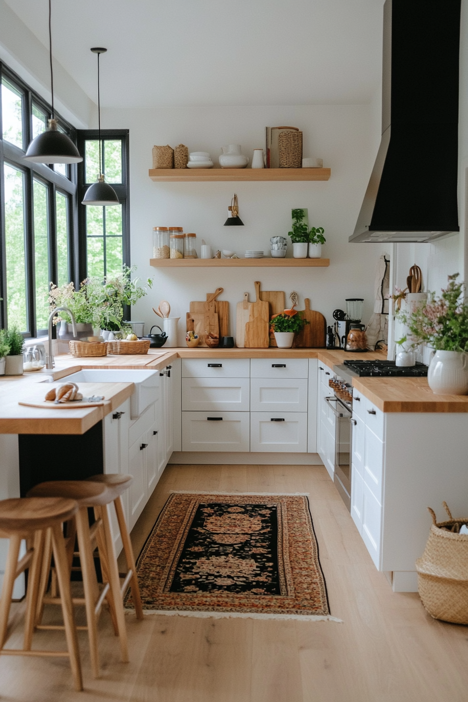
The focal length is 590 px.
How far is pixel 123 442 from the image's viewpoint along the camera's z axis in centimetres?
282

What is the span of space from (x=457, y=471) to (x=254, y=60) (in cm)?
311

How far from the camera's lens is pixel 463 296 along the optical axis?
9.93 ft

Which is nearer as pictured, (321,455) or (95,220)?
(321,455)

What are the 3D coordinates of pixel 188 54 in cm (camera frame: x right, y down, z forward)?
(-31, -201, 401)

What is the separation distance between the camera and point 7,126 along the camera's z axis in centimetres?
379

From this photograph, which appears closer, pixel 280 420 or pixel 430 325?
pixel 430 325

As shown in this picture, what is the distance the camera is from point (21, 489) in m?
2.46

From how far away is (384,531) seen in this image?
8.32ft

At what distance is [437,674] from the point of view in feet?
6.67

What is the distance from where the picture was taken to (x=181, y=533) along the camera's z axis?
3.31 m

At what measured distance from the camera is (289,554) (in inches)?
120

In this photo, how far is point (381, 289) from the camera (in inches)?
190

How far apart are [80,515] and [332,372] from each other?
2.47 metres

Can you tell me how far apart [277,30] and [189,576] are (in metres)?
3.20

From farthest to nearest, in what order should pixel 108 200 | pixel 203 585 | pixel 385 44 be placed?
pixel 108 200
pixel 385 44
pixel 203 585

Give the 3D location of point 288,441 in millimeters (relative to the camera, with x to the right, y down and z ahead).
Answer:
(427, 715, 4668)

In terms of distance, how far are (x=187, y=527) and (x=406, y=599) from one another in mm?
1302

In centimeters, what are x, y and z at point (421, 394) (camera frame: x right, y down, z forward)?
(85, 20, 268)

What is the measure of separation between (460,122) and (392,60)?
52cm

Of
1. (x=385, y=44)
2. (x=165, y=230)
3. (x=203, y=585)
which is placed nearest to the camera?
(x=203, y=585)

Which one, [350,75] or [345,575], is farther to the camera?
[350,75]

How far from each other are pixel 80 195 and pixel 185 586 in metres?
3.72
